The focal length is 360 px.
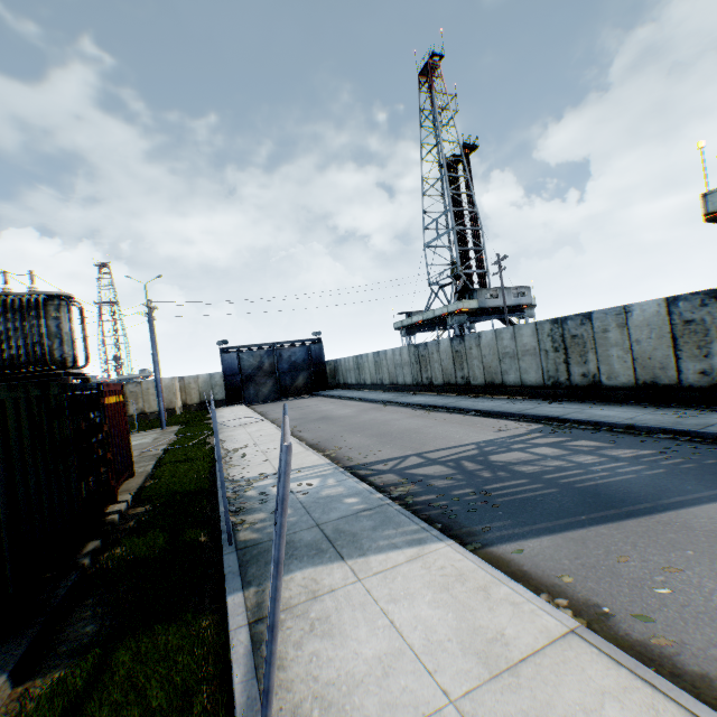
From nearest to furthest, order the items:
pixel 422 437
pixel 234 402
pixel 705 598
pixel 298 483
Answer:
pixel 705 598 < pixel 298 483 < pixel 422 437 < pixel 234 402

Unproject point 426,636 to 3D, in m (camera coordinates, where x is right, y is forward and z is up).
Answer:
(0.64, 3.40, -2.64)

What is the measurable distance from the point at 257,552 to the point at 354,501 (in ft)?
6.96

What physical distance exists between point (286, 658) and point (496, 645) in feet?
6.35

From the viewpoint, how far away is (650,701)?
2547 millimetres

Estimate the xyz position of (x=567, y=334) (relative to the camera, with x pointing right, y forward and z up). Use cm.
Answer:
(844, 1448, 97)

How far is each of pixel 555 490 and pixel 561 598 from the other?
317 cm

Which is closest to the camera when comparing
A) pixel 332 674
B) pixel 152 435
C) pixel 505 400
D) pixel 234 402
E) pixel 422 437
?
pixel 332 674

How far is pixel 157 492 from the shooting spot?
366 inches

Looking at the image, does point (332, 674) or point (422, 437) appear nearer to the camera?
point (332, 674)

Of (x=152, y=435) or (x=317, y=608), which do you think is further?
(x=152, y=435)

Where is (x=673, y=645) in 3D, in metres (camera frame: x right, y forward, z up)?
(2.80, 3.18, -2.55)

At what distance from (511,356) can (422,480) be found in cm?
1118

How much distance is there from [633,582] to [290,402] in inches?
1218

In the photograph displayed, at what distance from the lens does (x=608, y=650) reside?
3.00 m

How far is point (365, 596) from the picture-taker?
410 centimetres

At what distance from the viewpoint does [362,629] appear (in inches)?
142

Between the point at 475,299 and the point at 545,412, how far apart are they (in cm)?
2246

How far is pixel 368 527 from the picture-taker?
229 inches

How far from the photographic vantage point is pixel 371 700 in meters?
2.83

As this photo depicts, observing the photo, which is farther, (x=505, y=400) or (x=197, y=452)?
(x=505, y=400)

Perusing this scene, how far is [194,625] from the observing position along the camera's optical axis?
13.5 feet

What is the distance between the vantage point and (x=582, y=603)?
383 cm
